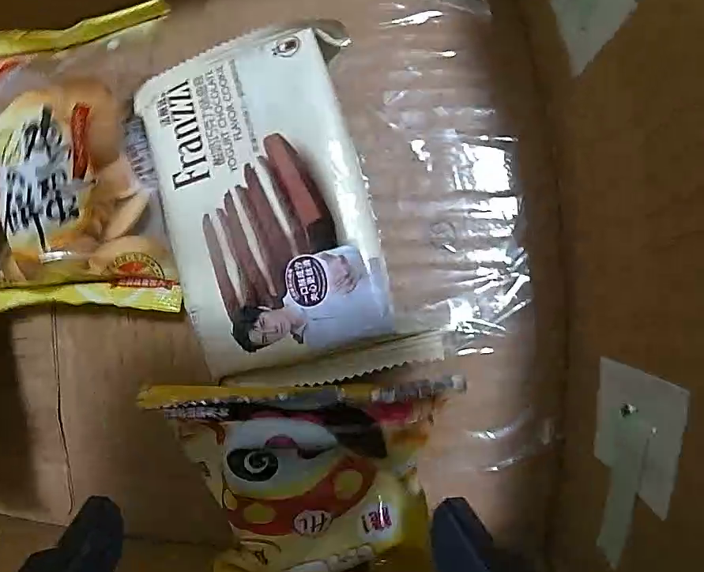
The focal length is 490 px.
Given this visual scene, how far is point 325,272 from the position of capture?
0.420ft

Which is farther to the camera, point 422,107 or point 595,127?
point 422,107

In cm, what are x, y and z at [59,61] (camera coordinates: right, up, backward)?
(-9.1, 8.0, -12.8)

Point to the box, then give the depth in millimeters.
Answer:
[650,234], 95 millimeters

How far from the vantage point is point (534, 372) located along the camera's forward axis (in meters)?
0.156

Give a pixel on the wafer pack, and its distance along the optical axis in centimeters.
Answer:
[279, 202], 13.0 centimeters

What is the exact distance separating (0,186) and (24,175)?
0.037ft

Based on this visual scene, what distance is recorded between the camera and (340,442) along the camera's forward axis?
0.118 meters

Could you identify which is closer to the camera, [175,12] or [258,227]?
[258,227]

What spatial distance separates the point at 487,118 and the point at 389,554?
14.6 cm

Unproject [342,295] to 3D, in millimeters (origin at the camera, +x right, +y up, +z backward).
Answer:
(-2, -2, -128)

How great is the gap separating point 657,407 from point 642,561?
3.5cm

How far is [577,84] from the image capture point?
4.76 inches

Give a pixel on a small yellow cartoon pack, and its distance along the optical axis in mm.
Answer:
(318, 487), 124 mm

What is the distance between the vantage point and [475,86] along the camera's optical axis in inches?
6.27

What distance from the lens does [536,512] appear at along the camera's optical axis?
15.2 cm

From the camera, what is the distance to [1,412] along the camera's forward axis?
175 millimetres

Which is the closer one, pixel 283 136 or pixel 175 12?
pixel 283 136

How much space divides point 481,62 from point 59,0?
169 millimetres

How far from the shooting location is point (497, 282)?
0.158 metres
